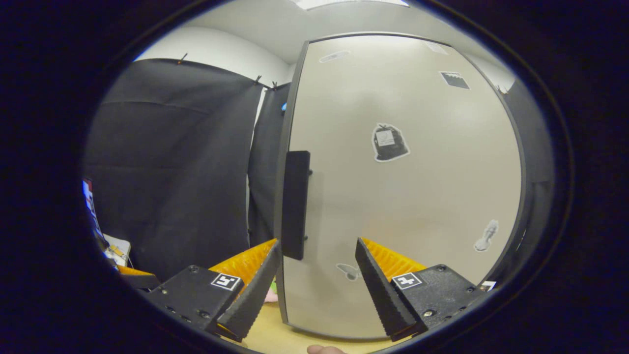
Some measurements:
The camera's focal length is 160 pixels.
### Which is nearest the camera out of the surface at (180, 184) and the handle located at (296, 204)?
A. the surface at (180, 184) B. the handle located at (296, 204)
B

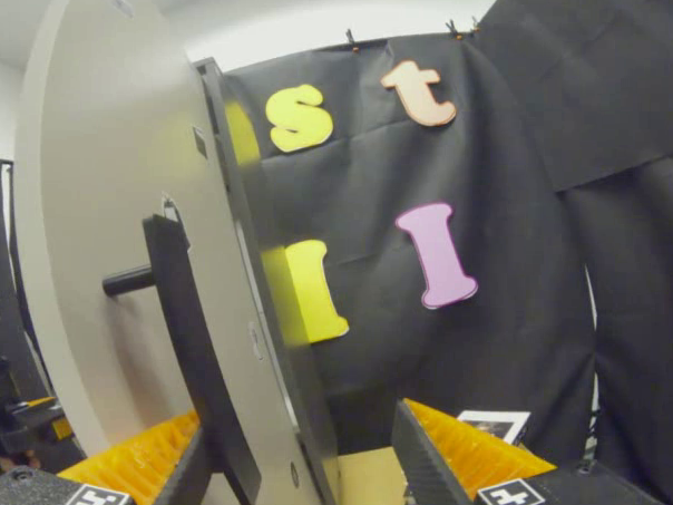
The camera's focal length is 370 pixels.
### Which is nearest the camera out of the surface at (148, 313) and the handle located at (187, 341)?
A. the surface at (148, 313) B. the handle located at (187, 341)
B

